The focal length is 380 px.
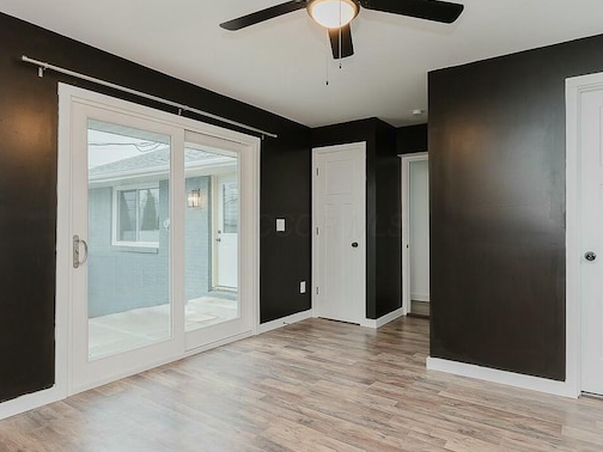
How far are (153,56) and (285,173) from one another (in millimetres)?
2035

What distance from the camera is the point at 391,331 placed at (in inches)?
169

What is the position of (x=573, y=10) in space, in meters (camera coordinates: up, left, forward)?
(1.31, -1.65, 2.18)

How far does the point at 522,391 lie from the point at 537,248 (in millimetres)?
1054

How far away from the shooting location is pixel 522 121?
273 centimetres

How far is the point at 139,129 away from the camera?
3.23 m

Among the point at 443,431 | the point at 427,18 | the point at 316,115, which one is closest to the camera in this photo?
the point at 427,18

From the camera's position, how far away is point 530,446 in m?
1.96

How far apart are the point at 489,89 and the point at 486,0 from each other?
89 centimetres

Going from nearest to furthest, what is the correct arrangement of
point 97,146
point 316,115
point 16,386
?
point 16,386 → point 97,146 → point 316,115

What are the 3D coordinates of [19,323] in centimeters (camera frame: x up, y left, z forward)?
(-62, 179, 257)

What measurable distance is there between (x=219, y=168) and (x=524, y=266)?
9.66 ft

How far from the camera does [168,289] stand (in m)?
3.46

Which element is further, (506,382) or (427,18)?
(506,382)

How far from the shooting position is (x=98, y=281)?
9.87ft

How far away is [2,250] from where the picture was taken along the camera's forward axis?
251 cm

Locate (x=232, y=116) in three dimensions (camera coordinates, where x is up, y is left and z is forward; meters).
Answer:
(1.13, 0.70, 3.99)

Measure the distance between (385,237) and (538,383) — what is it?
2.43 m

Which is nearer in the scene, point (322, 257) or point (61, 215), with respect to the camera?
point (61, 215)

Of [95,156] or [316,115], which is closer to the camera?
[95,156]

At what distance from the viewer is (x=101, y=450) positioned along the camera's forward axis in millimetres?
2106

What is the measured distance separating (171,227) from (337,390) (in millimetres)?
1966

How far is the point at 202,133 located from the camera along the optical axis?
3.69 m
